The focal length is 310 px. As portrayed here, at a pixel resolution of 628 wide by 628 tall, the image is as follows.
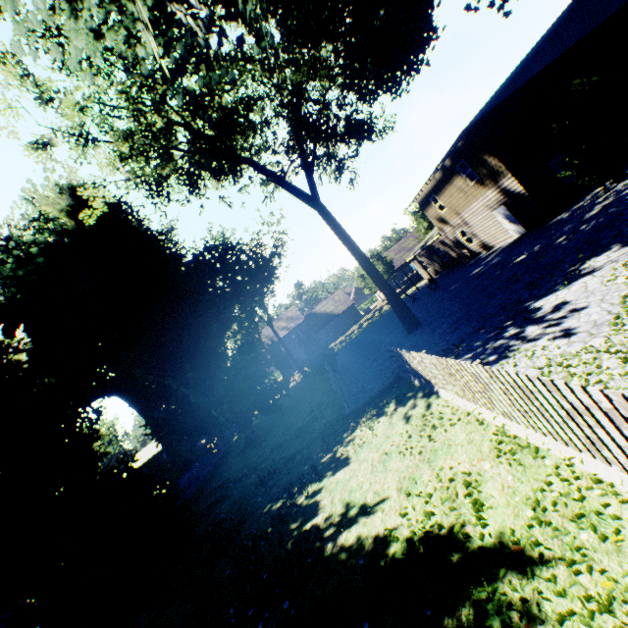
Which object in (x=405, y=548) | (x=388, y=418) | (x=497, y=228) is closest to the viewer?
(x=405, y=548)

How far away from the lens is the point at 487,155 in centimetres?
1816

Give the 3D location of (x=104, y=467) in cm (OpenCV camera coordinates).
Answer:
(-925, 678, 1387)

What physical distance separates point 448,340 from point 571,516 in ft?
27.6

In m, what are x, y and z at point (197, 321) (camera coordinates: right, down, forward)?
(-9.73, 0.62, 26.28)

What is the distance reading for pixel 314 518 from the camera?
7035 millimetres

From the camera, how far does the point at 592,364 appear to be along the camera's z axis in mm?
5102

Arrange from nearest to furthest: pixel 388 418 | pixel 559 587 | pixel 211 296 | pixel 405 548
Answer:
pixel 559 587 < pixel 405 548 < pixel 388 418 < pixel 211 296

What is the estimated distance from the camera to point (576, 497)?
339 centimetres

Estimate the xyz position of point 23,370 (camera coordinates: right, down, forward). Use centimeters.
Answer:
(-1118, 217, 1207)

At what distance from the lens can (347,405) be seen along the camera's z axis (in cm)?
1215

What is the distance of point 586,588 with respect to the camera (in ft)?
9.00

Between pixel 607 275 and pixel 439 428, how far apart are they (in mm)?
5443

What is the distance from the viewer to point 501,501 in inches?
160

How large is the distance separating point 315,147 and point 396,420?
50.6 feet

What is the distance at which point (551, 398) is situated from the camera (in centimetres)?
349

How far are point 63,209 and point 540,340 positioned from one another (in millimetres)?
30295

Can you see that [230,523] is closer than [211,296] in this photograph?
Yes

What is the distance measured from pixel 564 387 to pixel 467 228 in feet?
79.4

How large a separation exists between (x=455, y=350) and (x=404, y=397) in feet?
7.37

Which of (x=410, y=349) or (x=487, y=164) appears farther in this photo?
(x=487, y=164)

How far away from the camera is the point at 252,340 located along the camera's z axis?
28.2 metres

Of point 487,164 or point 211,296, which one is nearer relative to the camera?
point 487,164
